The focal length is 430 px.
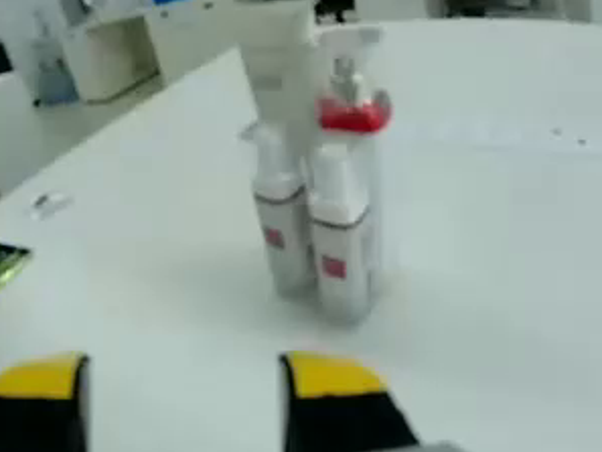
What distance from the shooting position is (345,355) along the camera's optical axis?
0.821 feet

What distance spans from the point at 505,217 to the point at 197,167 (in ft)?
1.101

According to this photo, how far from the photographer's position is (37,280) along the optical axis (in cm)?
34.3

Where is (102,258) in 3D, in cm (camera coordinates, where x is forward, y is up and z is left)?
(36.0, -3.3, 18.0)

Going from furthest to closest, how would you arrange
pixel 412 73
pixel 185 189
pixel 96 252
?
pixel 412 73
pixel 185 189
pixel 96 252

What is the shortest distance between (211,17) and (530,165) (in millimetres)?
2512

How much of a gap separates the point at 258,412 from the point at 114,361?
0.110 m

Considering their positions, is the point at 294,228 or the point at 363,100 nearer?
the point at 363,100

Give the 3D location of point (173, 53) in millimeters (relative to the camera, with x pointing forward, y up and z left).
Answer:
(2697, 1208, 862)

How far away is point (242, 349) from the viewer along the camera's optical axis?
0.869 feet

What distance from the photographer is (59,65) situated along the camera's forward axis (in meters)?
3.343

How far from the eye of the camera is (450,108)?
1.610ft

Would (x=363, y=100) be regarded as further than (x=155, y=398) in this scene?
No

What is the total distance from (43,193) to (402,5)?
2.026m

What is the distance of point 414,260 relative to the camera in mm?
305

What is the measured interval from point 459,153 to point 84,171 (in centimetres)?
47.7

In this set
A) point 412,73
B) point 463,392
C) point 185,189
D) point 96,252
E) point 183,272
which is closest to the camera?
point 463,392

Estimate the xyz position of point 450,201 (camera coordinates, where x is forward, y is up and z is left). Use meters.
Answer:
(0.349, 0.017, -0.130)

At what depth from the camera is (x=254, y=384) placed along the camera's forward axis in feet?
0.795

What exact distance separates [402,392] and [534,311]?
10.3 centimetres

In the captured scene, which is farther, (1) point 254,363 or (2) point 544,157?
(2) point 544,157

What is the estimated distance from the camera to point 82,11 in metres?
3.106

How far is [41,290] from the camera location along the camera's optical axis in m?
0.331
